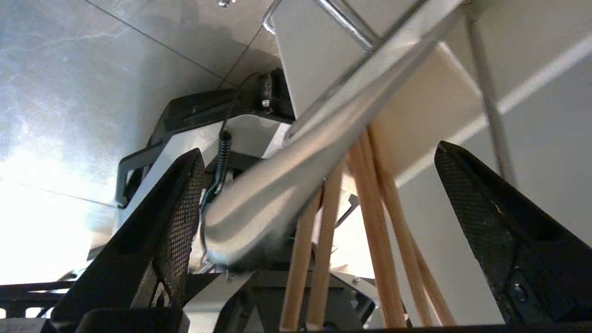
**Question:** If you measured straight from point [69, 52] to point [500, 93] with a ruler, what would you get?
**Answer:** 799 millimetres

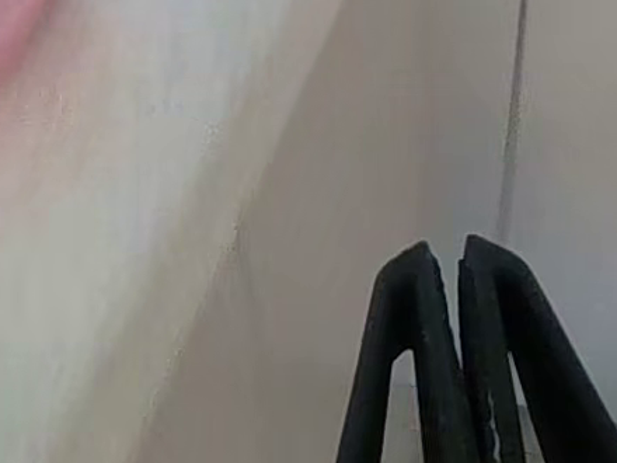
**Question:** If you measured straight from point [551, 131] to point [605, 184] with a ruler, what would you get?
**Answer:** 72 millimetres

